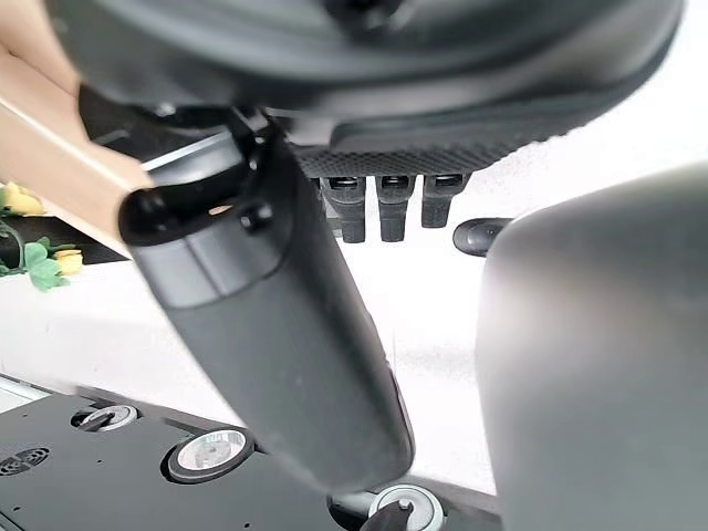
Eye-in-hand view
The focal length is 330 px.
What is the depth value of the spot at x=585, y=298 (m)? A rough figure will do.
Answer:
0.08 m
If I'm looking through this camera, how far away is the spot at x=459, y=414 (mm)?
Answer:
568 mm
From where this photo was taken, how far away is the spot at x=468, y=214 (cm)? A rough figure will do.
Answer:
53 cm
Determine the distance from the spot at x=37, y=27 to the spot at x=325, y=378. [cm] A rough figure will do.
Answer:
37 cm
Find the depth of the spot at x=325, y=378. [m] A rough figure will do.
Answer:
0.07 m
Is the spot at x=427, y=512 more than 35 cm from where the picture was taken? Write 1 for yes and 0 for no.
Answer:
1
